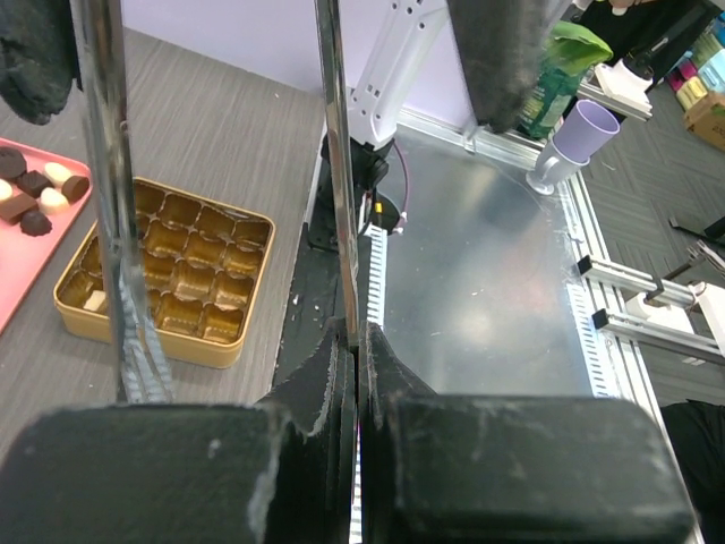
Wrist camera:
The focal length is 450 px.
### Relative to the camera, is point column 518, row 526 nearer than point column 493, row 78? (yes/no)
Yes

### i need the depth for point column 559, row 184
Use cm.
Estimated at 88.3 centimeters.

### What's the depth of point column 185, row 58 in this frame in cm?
The depth is 74.8 centimeters.

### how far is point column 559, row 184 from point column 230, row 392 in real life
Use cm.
Approximately 73.8 centimeters.

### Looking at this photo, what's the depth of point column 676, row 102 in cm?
About 440.7 centimeters from the camera.

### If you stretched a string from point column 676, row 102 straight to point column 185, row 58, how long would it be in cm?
I'd say 520.4 centimeters.

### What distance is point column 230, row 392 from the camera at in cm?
Depth: 47.3 centimeters.

